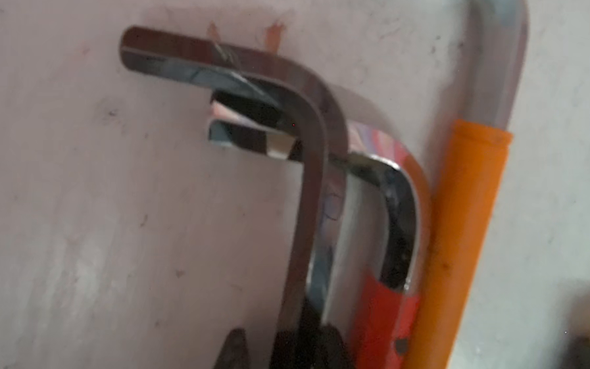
Query: Guess how far the dark chrome hex key located at (x=308, y=198) is from the lens. Answer in millimetres.
Result: 85 mm or so.
Query: How far off is the point at (x=158, y=155) from whoever took this picture, in millimetres?
Result: Its depth is about 90 mm.
Query: From the viewpoint of this shot, is the point at (x=162, y=267) under 53 mm away?
Result: No
Query: Find the distance between the orange-sleeved hex key located at (x=462, y=266) and the point at (x=162, y=267). Answer in millimetres.
Result: I'd say 62 mm.
